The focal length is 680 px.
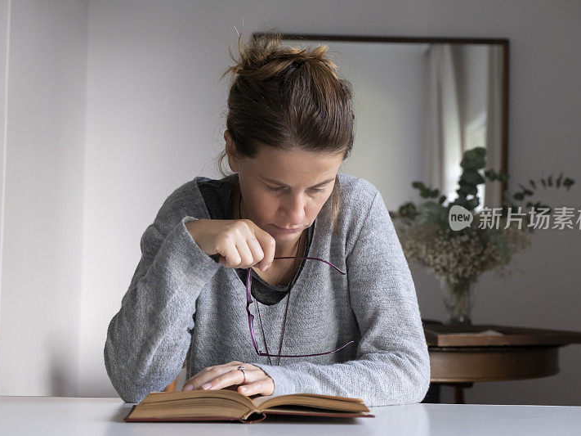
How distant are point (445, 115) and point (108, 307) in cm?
174

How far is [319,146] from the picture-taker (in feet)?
3.69

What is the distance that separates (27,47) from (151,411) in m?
1.68

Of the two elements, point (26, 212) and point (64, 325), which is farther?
point (64, 325)

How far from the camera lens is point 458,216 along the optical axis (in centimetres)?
281

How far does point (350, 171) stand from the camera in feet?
10.1

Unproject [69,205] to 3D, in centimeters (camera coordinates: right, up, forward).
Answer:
(-90, 5, 279)

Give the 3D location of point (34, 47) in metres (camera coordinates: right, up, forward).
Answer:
(-0.84, 0.56, 2.25)

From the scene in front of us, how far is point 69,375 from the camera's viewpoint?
282 cm

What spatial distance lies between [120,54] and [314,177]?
2.22 m

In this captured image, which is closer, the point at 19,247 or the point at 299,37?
the point at 19,247

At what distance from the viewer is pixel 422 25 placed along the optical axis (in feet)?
10.2

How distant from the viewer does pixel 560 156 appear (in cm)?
309

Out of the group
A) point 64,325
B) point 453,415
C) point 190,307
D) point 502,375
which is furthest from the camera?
point 64,325

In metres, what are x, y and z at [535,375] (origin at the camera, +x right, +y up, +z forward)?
(0.76, -0.49, 2.11)

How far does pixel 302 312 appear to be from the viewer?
1272mm

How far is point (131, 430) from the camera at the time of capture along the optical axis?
77 cm

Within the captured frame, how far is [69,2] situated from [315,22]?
107cm

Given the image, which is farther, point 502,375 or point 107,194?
point 107,194

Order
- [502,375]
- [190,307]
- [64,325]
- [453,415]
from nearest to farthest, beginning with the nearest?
[453,415], [190,307], [502,375], [64,325]

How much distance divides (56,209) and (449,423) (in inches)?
81.7

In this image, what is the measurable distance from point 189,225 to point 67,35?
6.38ft

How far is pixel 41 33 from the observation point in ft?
7.65
